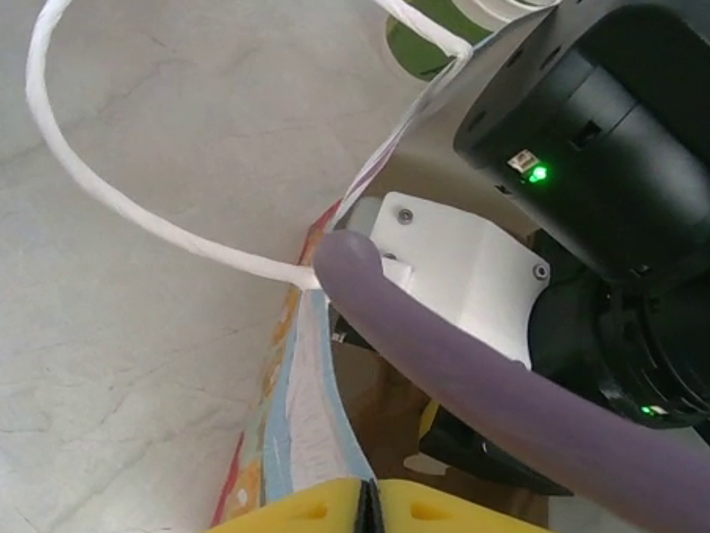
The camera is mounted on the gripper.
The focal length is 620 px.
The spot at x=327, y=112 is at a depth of 44.5 cm.
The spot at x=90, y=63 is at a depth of 37.7 cm.
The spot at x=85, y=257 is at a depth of 34.7 cm.
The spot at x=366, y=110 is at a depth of 46.0 cm.
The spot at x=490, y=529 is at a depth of 7.1 cm.
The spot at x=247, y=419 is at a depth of 36.3 cm.
